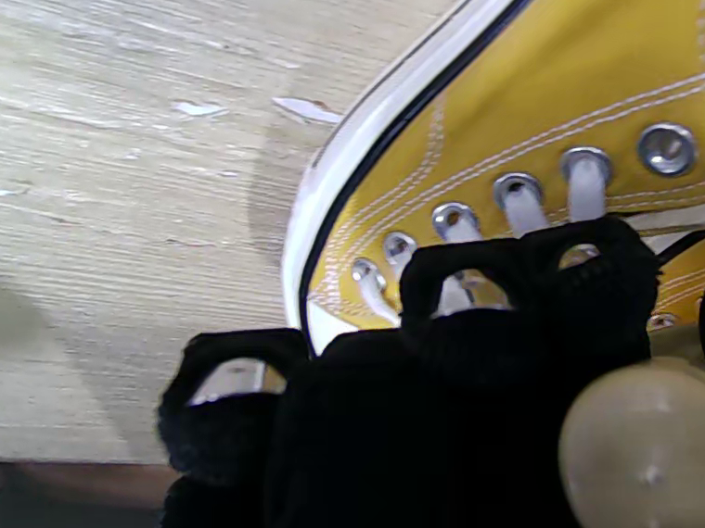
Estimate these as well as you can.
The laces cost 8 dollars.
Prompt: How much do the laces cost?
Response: The laces cost 8 dollars.

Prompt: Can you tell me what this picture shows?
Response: A yellow canvas shoe with white laces lies on a pale wooden surface, with black gripper fingers in front of it.

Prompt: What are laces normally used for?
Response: Fastening and tightening shoes

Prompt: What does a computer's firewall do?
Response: Blocks unwanted network traffic

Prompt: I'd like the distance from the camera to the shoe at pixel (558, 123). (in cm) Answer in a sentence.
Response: The camera is separated from the shoe at pixel (558, 123) by 9.4 centimetres.

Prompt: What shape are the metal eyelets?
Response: Round, like small rings

